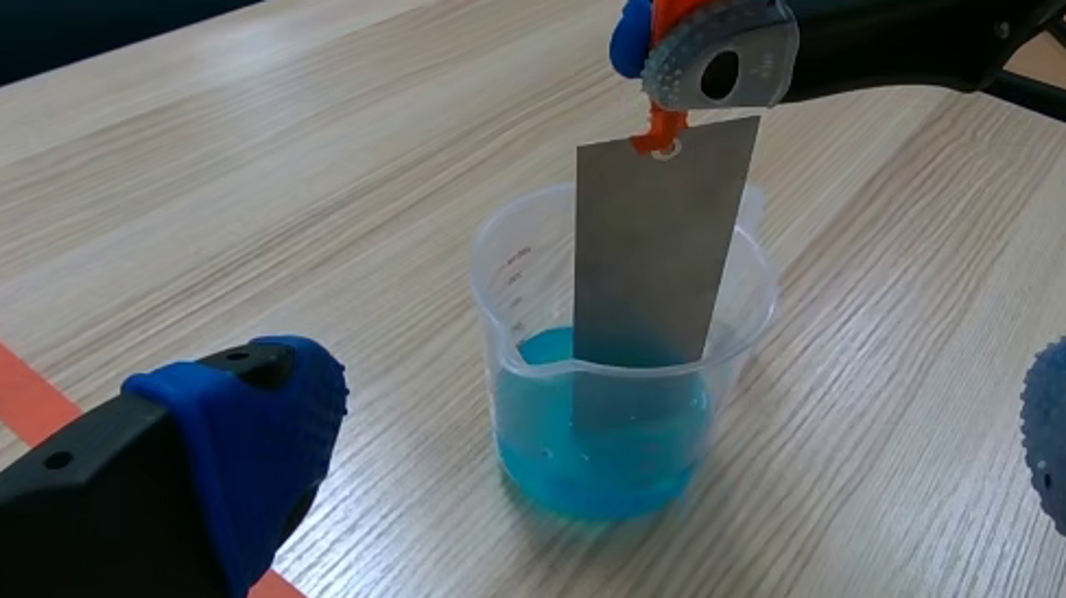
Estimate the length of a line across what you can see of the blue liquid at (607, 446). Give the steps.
Physical size ≈ 6.9 cm
Edge pixels: (499, 444), (705, 448)
Size in the image = √((705 - 499)² + (448 - 444)²) = 206 px
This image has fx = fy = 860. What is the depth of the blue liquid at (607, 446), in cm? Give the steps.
Distance from the camera = focal length × physical size / size in the image = 860 × 6.9 / 206 = 28.8 cm
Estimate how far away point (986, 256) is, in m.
0.43
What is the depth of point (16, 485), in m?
0.07
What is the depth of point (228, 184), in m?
0.41
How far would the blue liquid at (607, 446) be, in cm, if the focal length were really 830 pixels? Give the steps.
Distance from the camera = focal length × physical size / size in the image = 830 × 6.9 / 206 = 27.8 cm
